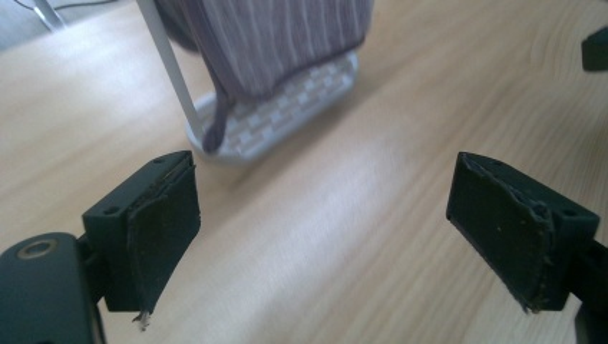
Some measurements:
Along the viewing direction, how far away is the spot at (514, 280)?

7.4 centimeters.

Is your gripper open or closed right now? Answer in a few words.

It is open

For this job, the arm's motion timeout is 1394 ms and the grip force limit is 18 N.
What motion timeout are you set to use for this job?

My motion timeout for this job is 1394 ms.

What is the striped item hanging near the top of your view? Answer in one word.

Cloth

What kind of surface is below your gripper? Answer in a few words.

A light wood-grain surface

